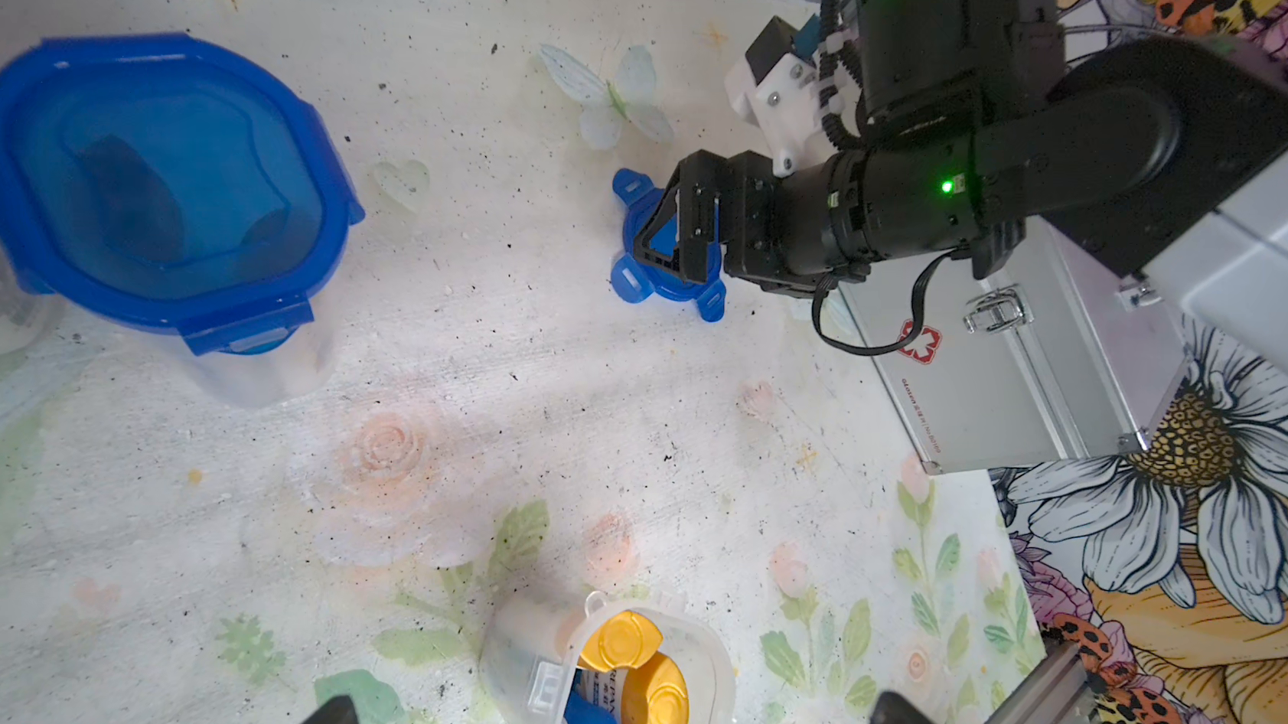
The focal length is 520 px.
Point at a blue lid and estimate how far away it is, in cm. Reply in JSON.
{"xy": [159, 174], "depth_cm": 14.7}
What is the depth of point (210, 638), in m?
0.246
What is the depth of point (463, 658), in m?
0.295
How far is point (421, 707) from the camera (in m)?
0.281
